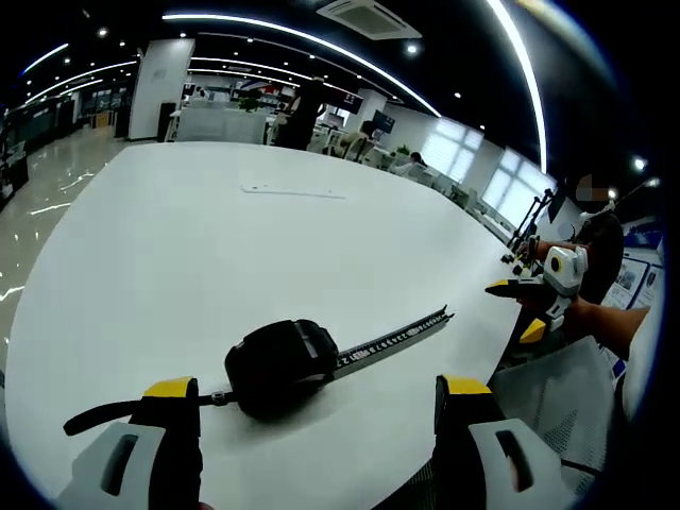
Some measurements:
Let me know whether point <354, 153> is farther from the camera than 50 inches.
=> yes
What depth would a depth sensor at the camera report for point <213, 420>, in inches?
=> 5 inches
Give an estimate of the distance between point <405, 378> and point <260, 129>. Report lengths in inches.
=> 49 inches
